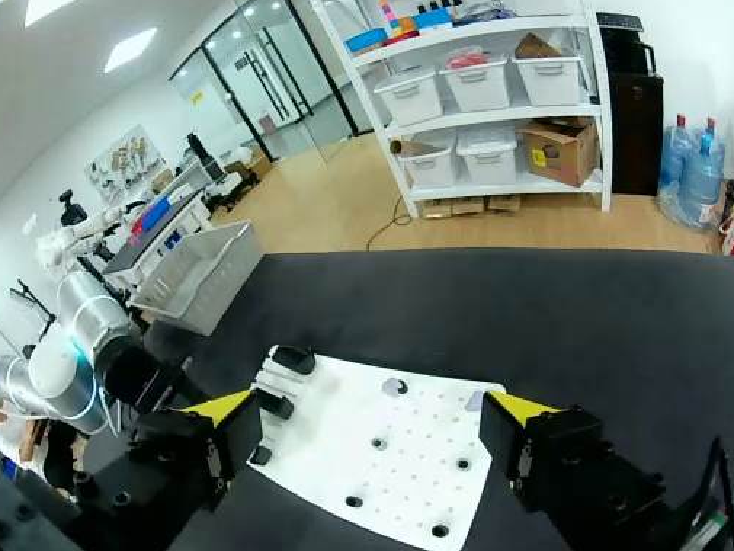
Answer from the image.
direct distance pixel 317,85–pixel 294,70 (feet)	1.2
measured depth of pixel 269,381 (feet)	1.2
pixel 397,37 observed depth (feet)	3.7
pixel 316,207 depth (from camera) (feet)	8.3
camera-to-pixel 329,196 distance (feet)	8.5
